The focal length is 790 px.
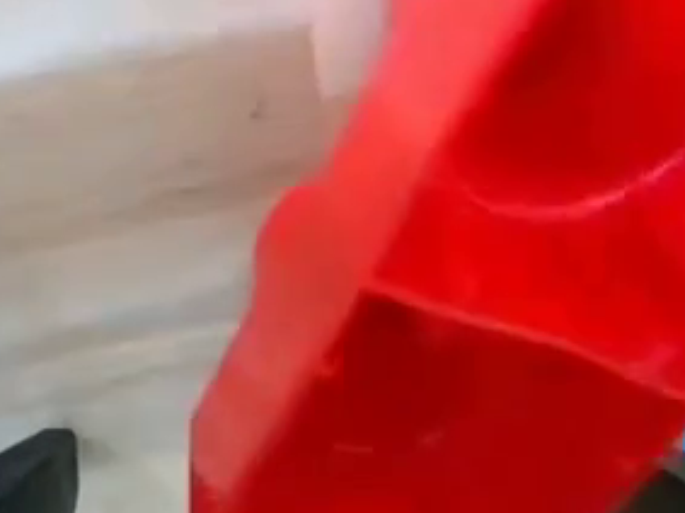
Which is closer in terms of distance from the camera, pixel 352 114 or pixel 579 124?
pixel 579 124

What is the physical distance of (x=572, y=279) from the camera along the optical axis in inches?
2.70

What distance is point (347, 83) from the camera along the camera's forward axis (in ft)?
0.276

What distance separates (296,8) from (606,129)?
0.107 ft

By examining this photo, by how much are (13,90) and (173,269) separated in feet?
0.088

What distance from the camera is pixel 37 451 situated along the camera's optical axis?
3.59 inches

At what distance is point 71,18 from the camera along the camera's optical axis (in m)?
0.077

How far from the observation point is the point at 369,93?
0.082 metres

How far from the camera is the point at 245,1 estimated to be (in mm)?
79

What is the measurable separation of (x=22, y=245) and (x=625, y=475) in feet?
0.229

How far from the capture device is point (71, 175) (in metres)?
0.085

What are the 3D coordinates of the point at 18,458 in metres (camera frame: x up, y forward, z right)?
(-0.024, 0.088, -0.038)

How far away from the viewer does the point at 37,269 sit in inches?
3.58

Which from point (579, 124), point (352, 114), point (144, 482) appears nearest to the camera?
point (579, 124)

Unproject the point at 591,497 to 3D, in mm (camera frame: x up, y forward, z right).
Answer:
(-24, 80, 25)

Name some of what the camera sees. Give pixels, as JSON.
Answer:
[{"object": "red block", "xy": [572, 240]}]

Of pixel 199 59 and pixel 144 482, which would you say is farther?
pixel 144 482
